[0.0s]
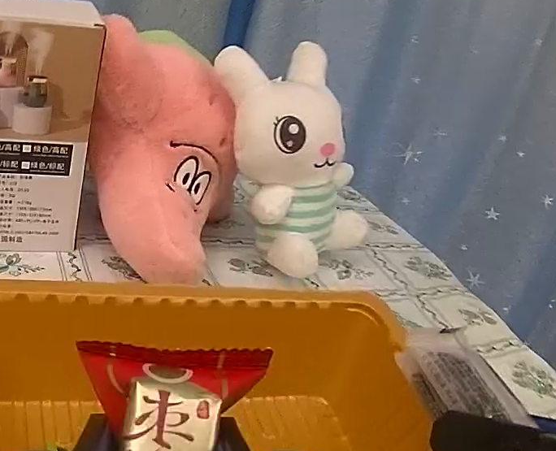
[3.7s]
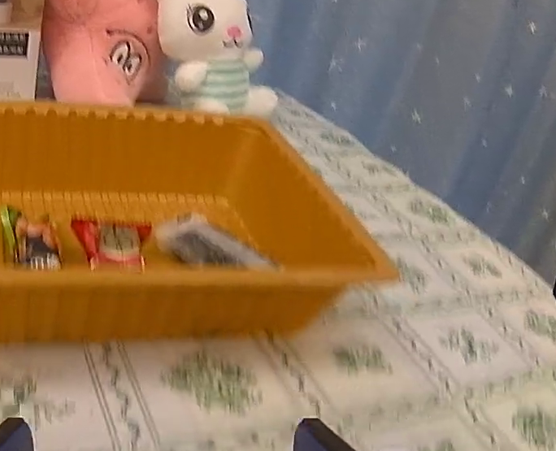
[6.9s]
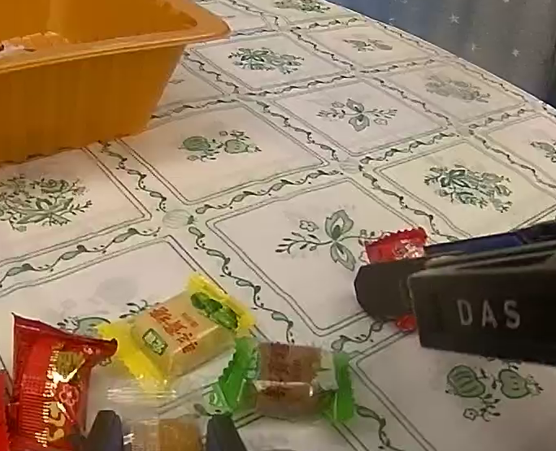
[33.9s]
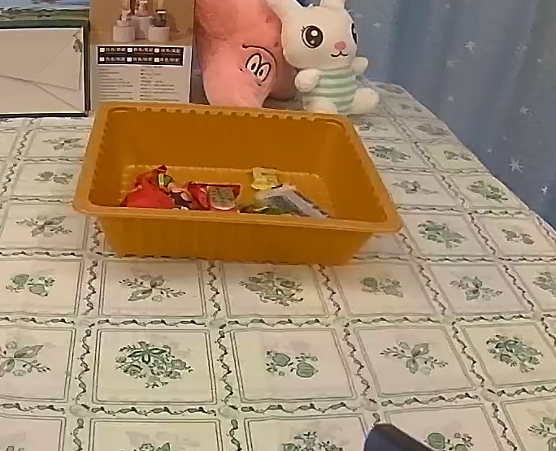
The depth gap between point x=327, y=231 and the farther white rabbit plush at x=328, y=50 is 27.4 cm.
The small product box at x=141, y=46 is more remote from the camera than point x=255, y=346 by 29.5 cm.
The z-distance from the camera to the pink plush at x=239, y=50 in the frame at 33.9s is 79.0 cm.
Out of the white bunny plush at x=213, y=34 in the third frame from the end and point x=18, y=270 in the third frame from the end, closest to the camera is point x=18, y=270 in the third frame from the end.
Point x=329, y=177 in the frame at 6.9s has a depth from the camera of 29.8 cm.
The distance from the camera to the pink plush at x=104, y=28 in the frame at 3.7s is 57.0 cm.
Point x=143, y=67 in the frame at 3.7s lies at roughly 60.3 cm from the camera.
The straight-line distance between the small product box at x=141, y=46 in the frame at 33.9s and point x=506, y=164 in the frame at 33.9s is 75.4 cm.
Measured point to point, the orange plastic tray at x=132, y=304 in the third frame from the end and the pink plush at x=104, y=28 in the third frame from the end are 37.8 cm apart.
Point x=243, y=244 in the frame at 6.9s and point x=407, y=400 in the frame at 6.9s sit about 9.2 cm from each other.
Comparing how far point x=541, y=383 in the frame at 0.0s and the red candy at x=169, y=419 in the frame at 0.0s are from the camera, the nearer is the red candy at x=169, y=419 in the frame at 0.0s.
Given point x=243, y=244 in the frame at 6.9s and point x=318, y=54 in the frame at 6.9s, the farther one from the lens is point x=318, y=54 in the frame at 6.9s.
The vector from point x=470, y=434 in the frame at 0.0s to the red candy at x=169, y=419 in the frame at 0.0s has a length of 11.0 cm.
